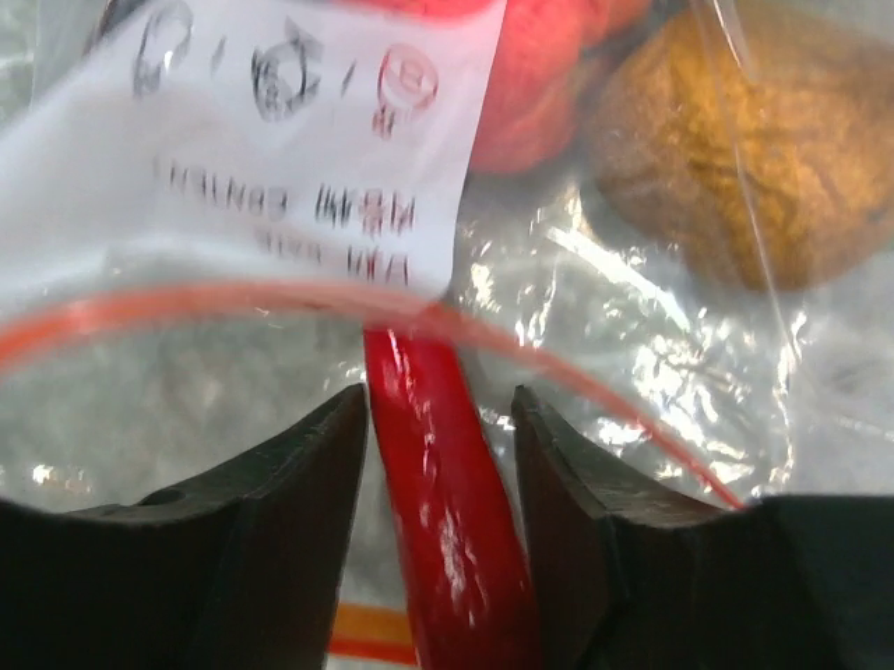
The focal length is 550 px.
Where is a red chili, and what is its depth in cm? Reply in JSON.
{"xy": [470, 593], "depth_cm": 11.7}
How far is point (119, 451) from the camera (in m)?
0.176
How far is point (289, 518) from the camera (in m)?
0.085
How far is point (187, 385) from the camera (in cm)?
17.1
